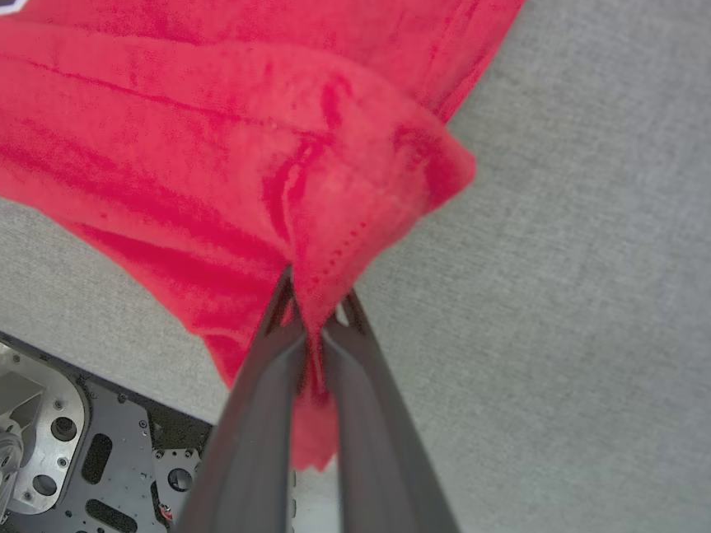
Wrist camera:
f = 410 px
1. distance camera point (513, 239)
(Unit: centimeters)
14.4cm
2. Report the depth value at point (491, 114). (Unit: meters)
0.135m
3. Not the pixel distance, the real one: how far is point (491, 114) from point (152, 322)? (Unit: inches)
5.8in
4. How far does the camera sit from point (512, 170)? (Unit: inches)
5.5in
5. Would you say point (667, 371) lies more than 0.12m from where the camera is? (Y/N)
Y
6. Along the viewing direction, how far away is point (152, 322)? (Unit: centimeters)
15.8cm
